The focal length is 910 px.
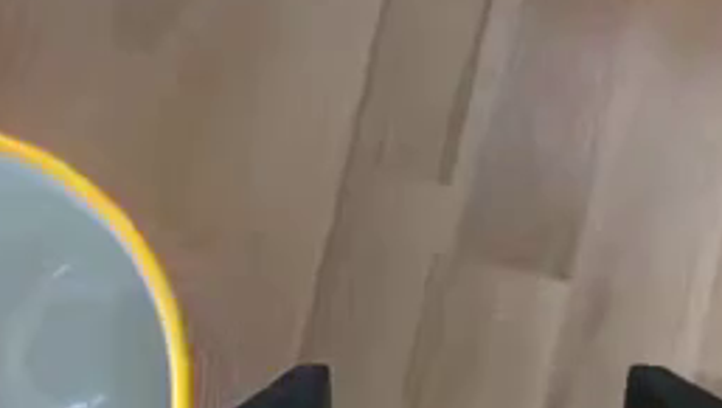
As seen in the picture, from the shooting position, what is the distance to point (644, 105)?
0.947 ft

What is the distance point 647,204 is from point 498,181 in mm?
48

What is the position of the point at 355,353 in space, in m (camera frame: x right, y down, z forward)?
(-0.001, 0.047, 0.285)

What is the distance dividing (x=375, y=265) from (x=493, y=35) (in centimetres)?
8.3

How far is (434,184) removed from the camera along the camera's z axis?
0.950 feet

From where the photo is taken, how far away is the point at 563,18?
29.3 cm

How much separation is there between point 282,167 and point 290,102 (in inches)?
0.70

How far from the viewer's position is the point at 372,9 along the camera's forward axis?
25.1cm

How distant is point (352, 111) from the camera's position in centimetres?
24.8

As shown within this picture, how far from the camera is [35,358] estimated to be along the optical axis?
238 mm

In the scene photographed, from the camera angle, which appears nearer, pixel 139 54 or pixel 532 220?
pixel 139 54

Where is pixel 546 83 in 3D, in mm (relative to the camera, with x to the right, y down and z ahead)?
(60, -38, 291)

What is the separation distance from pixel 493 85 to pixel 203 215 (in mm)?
104

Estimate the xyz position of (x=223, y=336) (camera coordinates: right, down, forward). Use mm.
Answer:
(-36, 35, 243)

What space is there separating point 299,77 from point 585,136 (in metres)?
0.097

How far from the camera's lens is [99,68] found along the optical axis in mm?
253

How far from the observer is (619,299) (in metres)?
0.282

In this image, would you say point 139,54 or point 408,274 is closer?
point 139,54

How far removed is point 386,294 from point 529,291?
4.5cm

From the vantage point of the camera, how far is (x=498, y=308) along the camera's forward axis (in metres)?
0.284

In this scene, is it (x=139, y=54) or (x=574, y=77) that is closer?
(x=139, y=54)
